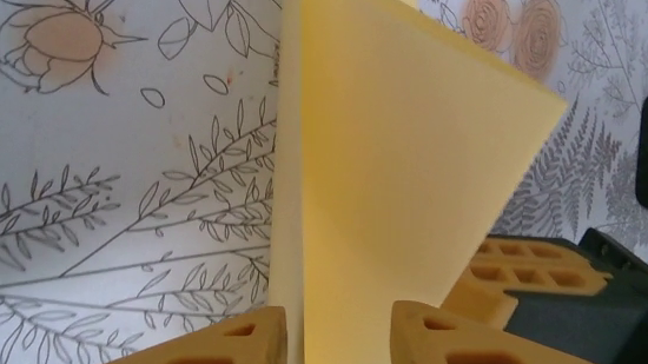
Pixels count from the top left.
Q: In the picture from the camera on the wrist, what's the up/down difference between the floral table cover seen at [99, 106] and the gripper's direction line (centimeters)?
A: 3.8 cm up.
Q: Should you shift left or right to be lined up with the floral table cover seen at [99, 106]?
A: Left.
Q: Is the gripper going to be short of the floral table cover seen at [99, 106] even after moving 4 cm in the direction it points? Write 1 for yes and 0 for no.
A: 0
